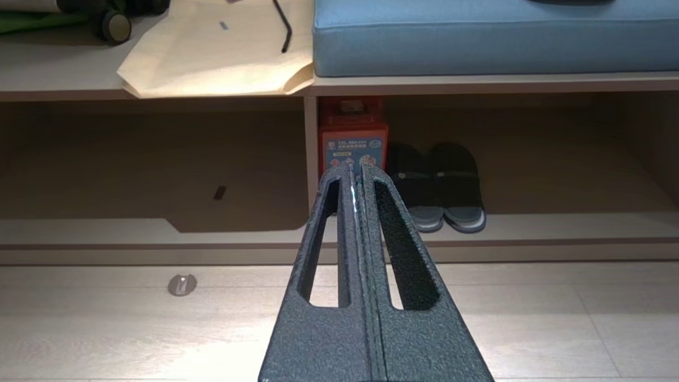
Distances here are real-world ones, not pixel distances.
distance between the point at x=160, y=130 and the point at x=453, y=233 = 79.9 cm.
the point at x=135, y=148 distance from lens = 110.1 cm.
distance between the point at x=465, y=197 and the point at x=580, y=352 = 35.4 cm.
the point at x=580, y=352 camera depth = 79.9 cm.
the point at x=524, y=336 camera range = 82.1 cm.
